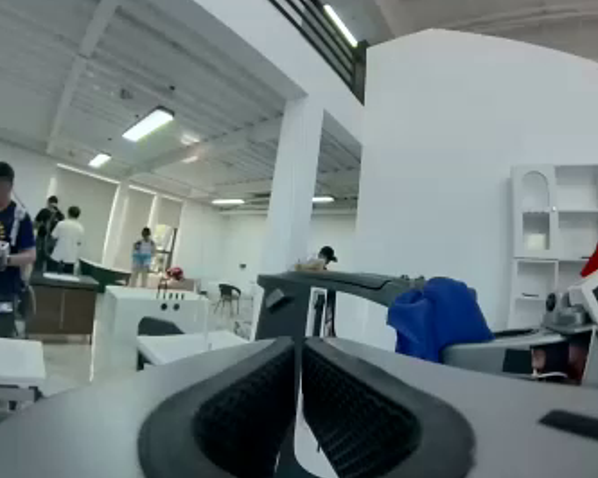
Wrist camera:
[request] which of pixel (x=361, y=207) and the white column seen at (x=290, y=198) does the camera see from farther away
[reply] pixel (x=361, y=207)
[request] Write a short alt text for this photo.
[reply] Gripper's view of a bright white workspace with people
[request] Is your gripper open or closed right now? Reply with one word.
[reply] Closed
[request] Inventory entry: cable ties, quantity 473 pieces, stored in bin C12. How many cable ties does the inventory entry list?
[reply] The entry lists 473 pieces of cable ties.
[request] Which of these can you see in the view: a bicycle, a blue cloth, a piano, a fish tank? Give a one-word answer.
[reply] Cloth
